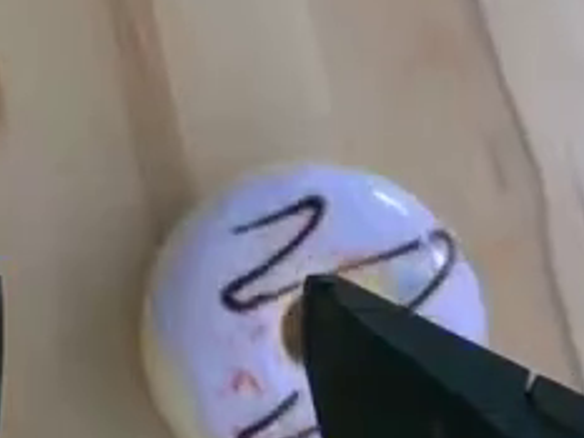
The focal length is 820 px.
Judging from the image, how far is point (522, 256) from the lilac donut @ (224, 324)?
That's roughly 10.1 cm.

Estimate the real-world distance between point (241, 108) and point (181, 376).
Straight line: 7.5 cm.

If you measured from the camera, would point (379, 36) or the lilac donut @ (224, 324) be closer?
The lilac donut @ (224, 324) is closer.

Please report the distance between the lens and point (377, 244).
20.2 cm.

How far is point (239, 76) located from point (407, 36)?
About 5.2 cm, straight-line.

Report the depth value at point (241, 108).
I'd estimate 22.1 cm.

